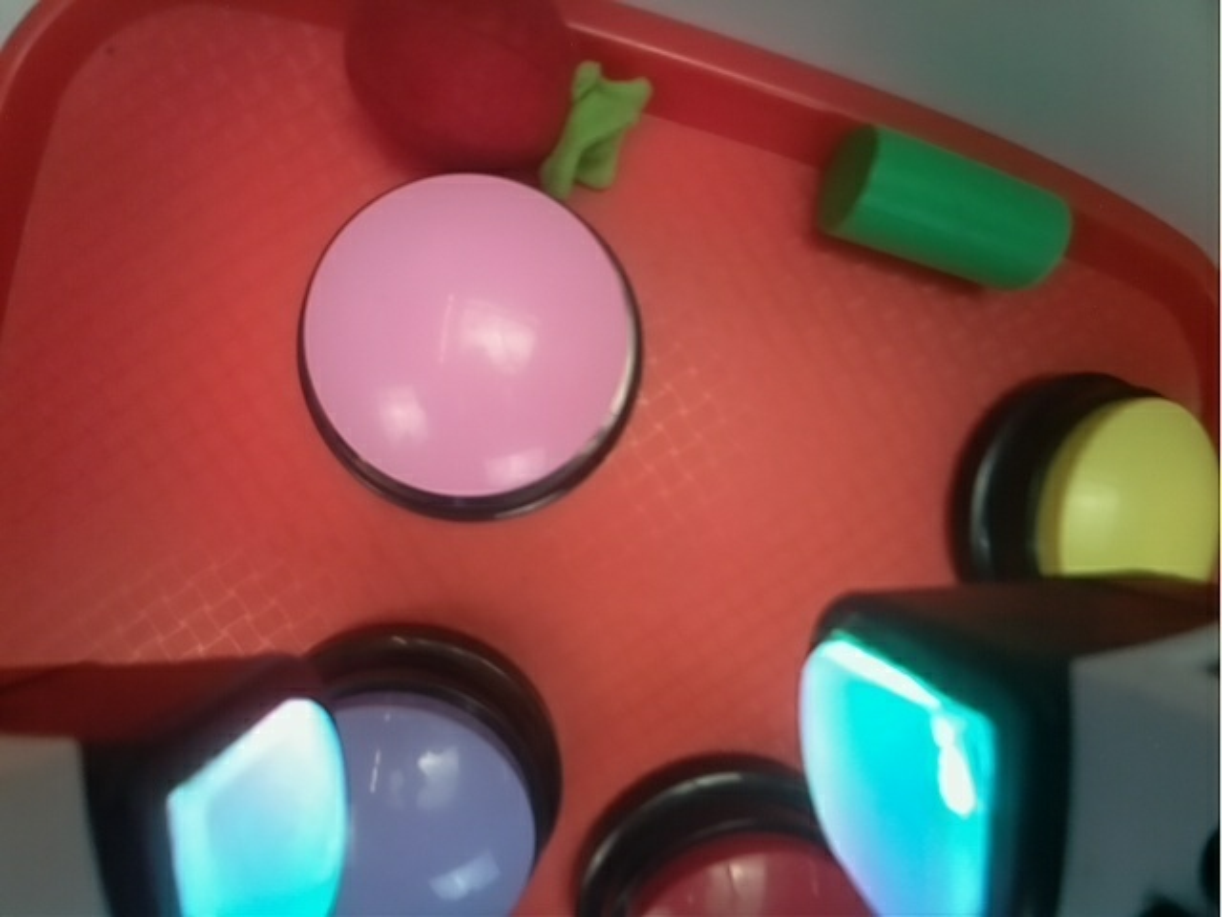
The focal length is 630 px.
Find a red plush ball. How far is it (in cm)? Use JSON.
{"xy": [464, 81], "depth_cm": 13.0}
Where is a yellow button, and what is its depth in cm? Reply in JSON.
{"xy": [1131, 486], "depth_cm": 15.7}
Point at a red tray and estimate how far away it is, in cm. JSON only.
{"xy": [188, 148], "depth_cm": 15.7}
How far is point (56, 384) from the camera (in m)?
0.16
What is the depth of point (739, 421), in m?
0.18
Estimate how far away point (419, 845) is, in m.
0.14
